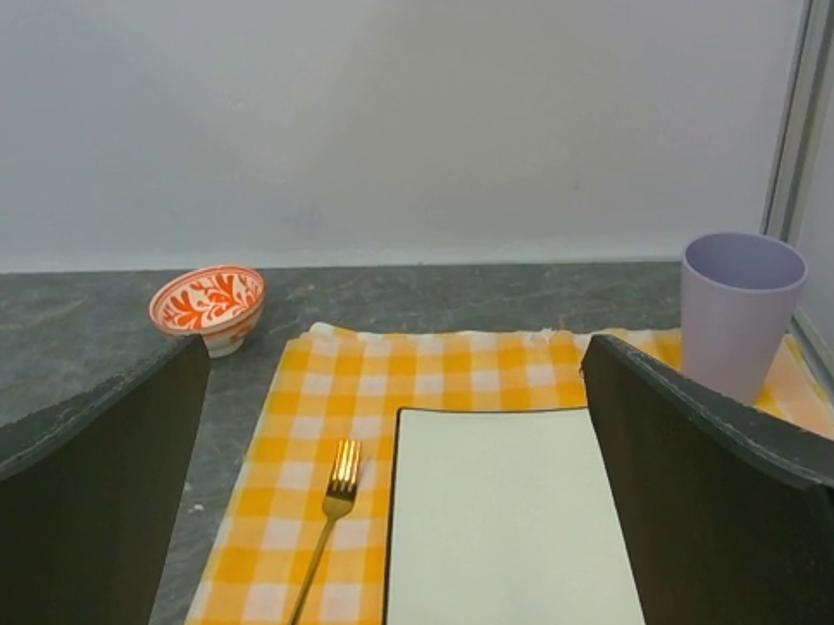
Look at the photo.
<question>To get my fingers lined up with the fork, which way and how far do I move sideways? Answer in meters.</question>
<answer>Maybe 0.044 metres to the left.</answer>
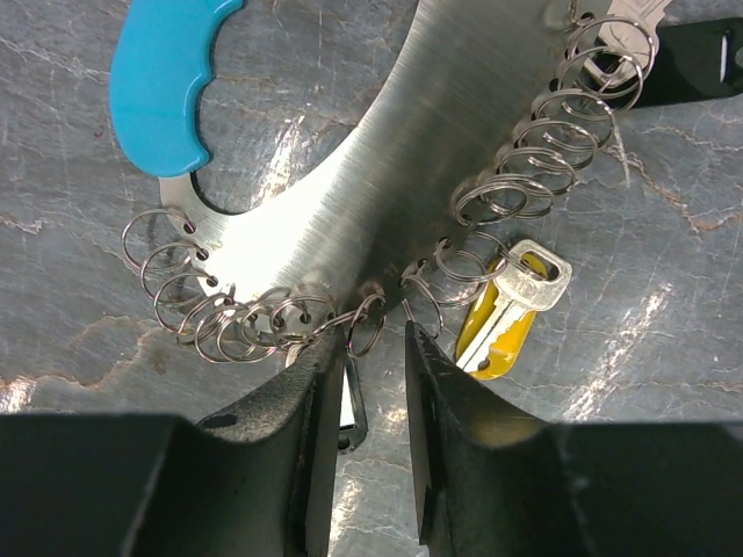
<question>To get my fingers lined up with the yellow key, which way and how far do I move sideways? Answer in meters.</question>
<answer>Maybe 0.047 metres to the right.</answer>
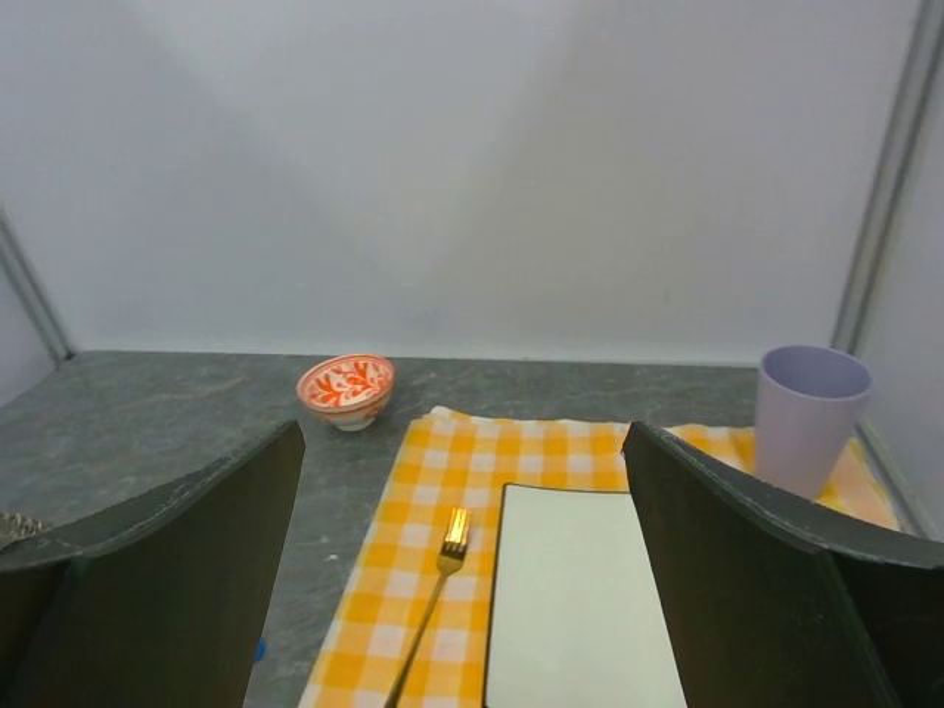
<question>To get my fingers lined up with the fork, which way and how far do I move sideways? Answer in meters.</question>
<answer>Maybe 0.011 metres to the left.</answer>
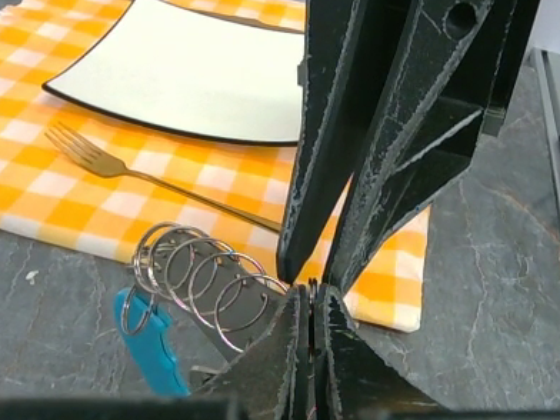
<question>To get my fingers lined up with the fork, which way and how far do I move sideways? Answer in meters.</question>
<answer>Maybe 0.189 metres to the left.</answer>
